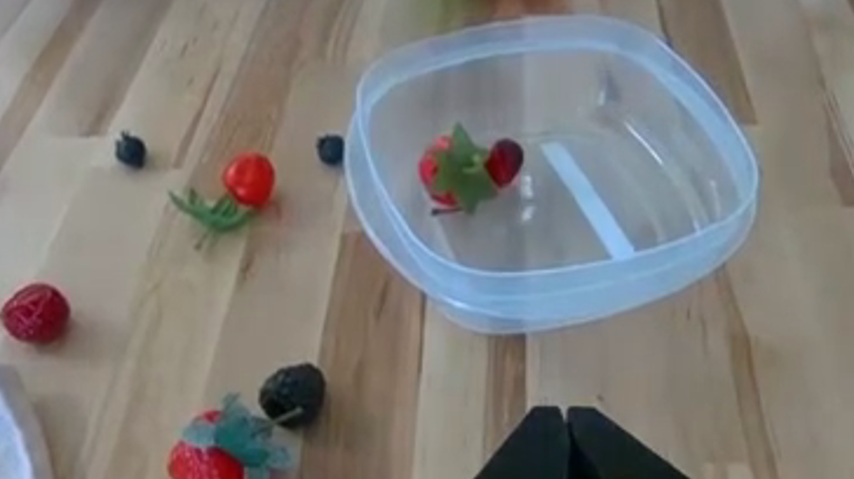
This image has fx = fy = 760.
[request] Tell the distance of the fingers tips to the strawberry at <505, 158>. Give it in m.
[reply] 0.277
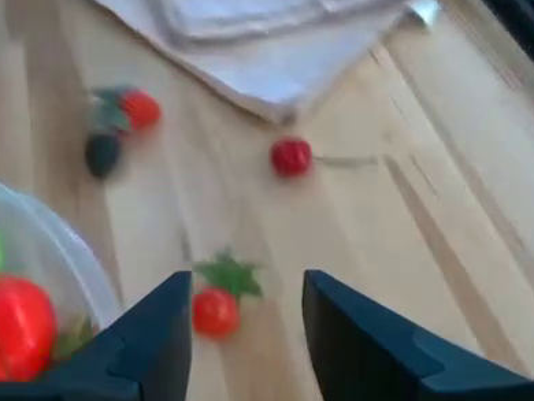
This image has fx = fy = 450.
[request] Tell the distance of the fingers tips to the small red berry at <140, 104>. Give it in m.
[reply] 0.206
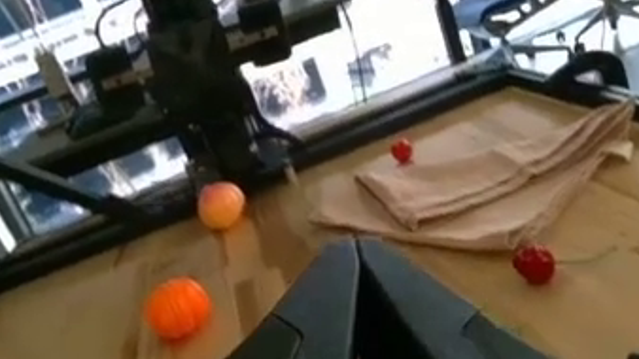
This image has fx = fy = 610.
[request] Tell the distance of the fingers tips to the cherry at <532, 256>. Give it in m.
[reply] 0.328
